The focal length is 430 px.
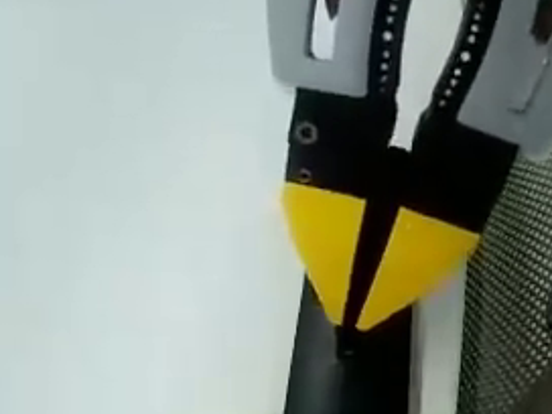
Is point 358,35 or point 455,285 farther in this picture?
point 455,285

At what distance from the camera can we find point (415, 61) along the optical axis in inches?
9.60

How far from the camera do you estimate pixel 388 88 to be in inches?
3.67

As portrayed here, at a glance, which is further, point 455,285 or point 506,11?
point 455,285

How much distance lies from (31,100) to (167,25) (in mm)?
110

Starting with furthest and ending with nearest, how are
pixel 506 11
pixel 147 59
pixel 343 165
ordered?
pixel 147 59 > pixel 343 165 > pixel 506 11

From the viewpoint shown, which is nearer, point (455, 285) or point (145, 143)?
point (455, 285)

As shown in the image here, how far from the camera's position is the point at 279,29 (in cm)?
9.3

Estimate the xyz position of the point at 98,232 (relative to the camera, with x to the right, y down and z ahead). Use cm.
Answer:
(-8.0, 1.1, 18.0)

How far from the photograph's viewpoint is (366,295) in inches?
4.74

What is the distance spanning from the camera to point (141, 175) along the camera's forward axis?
0.648ft

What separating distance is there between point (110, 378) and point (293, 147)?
0.351 ft

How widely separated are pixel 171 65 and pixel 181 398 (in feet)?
0.639

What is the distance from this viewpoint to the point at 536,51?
0.074 metres

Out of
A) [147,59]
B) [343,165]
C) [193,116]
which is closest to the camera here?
[343,165]

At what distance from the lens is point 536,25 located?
7.2cm

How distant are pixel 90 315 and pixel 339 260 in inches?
4.14

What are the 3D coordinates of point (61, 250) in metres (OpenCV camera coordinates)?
(-0.097, 0.018, 0.175)

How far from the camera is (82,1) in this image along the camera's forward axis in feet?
1.110

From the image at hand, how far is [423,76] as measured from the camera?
0.769 feet

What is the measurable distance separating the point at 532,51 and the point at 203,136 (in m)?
0.163

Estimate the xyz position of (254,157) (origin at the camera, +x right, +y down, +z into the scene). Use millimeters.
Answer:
(-10, -23, 199)

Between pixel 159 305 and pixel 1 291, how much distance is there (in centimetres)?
8.2
